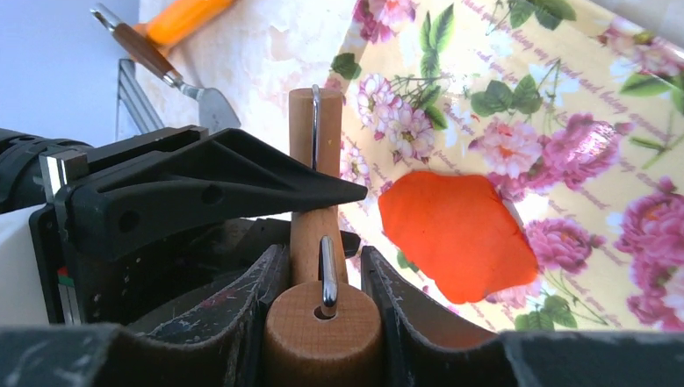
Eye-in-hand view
Pick the farther one: the spot at pixel (485,209) or the spot at pixel (596,196).
Answer: spot at pixel (485,209)
Using depth, how far is the spot at pixel (521,75) from the spot at pixel (559,109)? Measure in cm.
Answer: 2.6
What's the camera's distance to the spot at pixel (27,126)? Measure in cm.
Answer: 62.9
From the camera, how far is the spot at pixel (521,75)? Measure in cm.
Answer: 19.5
